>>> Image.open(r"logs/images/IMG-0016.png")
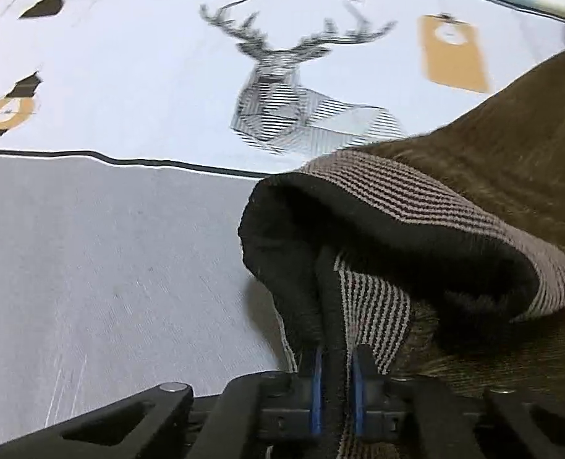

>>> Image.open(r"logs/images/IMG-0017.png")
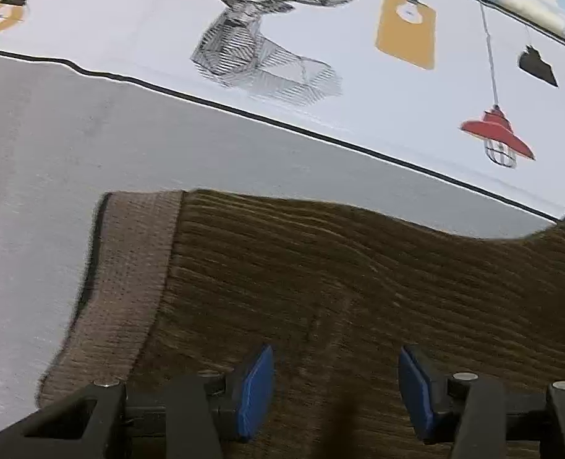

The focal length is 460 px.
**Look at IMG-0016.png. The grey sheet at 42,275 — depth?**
Roughly 10.1in.

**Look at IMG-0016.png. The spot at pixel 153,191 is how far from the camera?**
Around 11.5in.

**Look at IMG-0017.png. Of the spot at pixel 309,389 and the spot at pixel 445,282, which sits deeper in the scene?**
The spot at pixel 445,282 is further away.

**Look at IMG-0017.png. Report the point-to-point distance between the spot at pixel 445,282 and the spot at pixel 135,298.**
They're about 7.0in apart.

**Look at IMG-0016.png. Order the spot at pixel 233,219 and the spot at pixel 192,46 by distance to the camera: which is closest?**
Should be the spot at pixel 233,219.

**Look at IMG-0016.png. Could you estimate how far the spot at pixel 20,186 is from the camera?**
Maybe 11.7in.

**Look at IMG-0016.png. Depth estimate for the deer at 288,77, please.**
Approximately 14.1in.

